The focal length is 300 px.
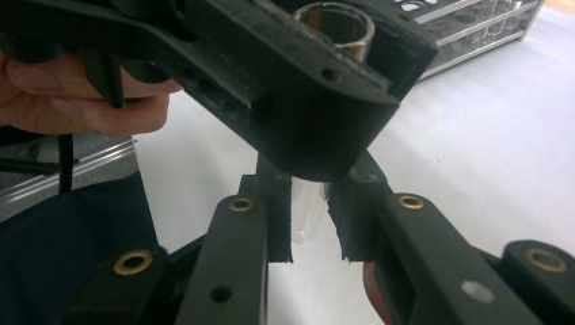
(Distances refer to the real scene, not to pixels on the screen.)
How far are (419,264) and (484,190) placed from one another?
0.619ft

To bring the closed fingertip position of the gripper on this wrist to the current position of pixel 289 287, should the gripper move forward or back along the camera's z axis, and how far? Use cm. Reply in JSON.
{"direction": "forward", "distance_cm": 6.6}

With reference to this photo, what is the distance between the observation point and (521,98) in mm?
259

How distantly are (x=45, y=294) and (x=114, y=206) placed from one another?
0.09m

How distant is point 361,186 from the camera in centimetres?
7.6

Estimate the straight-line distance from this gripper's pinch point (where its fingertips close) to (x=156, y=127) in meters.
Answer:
0.08

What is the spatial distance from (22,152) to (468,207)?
1.60 metres

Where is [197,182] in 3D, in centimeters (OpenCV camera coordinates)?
(-7.3, 1.6, 23.9)

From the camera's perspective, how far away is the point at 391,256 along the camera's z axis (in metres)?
0.07

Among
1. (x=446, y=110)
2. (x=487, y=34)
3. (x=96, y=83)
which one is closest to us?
(x=96, y=83)

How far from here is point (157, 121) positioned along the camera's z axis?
0.464 ft

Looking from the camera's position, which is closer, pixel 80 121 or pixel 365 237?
pixel 365 237

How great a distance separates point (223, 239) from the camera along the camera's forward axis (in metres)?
0.06

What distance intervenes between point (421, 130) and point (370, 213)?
0.643ft

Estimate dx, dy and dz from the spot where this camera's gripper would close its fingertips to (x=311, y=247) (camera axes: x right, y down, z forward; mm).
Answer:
(7, 49, 81)

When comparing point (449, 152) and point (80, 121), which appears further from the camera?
point (449, 152)

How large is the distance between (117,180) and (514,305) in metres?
0.34

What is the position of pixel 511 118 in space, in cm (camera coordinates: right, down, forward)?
(18.9, -3.7, 24.6)

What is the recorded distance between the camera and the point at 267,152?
0.219 ft

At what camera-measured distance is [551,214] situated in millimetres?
190

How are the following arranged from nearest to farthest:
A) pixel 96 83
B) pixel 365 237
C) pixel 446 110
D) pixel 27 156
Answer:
1. pixel 365 237
2. pixel 96 83
3. pixel 446 110
4. pixel 27 156

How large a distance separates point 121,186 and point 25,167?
3.564ft

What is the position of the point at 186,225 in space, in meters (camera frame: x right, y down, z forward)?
(-0.073, 0.046, 0.214)

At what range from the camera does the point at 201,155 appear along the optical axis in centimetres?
25.7

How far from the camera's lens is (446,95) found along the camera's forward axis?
0.27 metres

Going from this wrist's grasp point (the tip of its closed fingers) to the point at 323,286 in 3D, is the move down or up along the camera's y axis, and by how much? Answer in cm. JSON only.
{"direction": "down", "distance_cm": 6.8}

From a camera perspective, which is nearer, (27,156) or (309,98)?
(309,98)
